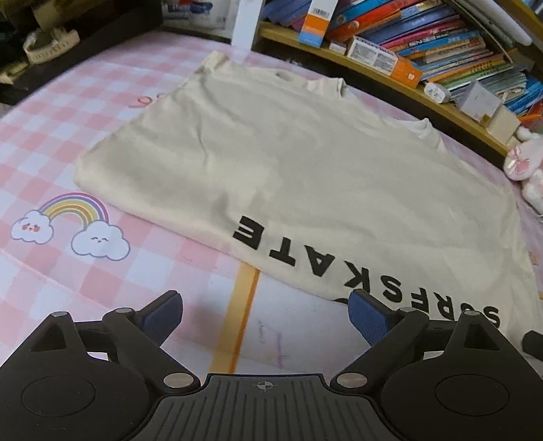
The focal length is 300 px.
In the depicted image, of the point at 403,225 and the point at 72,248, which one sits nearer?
the point at 72,248

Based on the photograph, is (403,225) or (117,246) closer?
(117,246)

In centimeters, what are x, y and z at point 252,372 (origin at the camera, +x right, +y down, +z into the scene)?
(-1.1, 8.6, 15.3)

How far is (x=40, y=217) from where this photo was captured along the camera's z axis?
0.17m

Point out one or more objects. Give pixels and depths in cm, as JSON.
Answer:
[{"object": "pink checked tablecloth", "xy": [28, 171], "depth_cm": 19.2}, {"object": "cream T-shirt", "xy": [297, 163], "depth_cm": 28.1}]

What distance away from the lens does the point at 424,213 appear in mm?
284

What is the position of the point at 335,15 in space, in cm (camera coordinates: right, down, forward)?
(12.0, -37.9, 44.5)

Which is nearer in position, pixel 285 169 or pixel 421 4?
pixel 285 169

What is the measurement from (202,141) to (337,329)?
0.661 feet

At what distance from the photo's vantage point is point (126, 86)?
0.989 feet

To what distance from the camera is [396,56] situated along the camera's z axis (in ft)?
1.45

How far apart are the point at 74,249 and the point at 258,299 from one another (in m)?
0.13

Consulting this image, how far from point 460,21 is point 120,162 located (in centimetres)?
61.3

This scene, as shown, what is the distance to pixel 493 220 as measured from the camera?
0.33m

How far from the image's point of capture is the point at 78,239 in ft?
0.57

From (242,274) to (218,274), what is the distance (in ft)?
0.05

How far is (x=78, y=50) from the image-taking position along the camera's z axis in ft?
0.96

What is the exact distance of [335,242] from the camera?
0.755 ft
